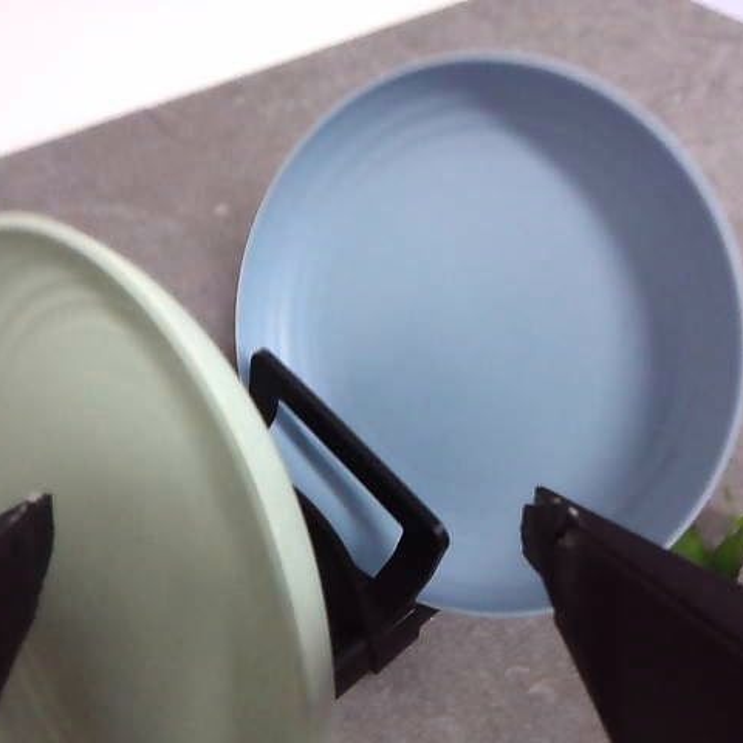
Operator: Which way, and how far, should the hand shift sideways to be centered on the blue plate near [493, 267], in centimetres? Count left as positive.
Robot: -7.6
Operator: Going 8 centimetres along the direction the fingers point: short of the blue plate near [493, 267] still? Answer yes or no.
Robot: Yes
